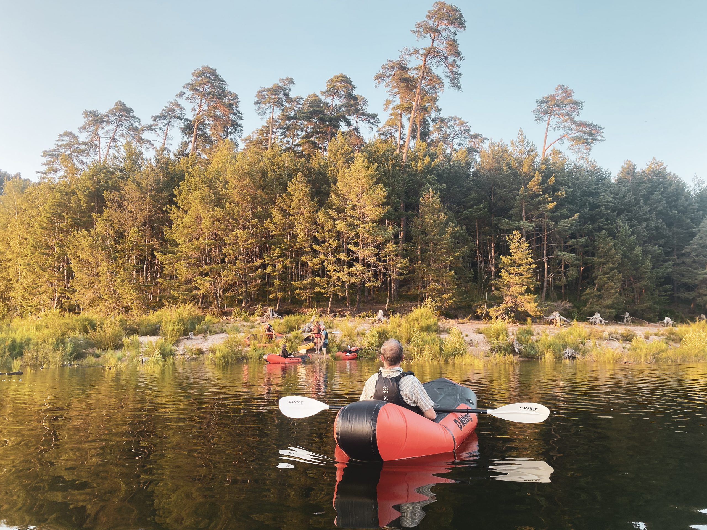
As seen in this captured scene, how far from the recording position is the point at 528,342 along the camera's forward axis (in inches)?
680

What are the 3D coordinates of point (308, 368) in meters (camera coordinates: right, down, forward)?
(-1.46, 3.34, 14.09)

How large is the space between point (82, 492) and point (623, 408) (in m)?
7.84

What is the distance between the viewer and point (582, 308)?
32.2 m

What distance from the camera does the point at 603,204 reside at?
37.6 m

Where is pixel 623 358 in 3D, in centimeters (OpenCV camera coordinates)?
(955, 332, 1548)

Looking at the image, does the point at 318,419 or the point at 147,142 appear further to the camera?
the point at 147,142

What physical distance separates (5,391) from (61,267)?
91.0 ft

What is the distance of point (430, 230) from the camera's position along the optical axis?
93.8 feet

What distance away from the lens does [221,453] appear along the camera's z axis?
4.99 m

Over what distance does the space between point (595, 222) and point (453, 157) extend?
13825 mm

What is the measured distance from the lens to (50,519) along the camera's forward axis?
10.7ft

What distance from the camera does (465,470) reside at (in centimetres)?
450

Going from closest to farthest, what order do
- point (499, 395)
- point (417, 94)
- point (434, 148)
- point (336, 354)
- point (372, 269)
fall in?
point (499, 395) → point (336, 354) → point (372, 269) → point (417, 94) → point (434, 148)

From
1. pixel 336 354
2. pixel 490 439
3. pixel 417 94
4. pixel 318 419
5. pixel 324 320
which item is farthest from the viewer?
pixel 417 94

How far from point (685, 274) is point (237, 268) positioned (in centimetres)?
3838

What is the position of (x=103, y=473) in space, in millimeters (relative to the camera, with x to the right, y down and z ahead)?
(-2479, 2068, 4336)

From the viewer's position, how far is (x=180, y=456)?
4.88 m

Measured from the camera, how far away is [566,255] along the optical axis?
108 ft

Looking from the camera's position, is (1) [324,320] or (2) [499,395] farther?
(1) [324,320]

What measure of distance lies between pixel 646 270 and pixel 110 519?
130ft

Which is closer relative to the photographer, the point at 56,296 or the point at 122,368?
the point at 122,368

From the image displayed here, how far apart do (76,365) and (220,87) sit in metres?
34.4
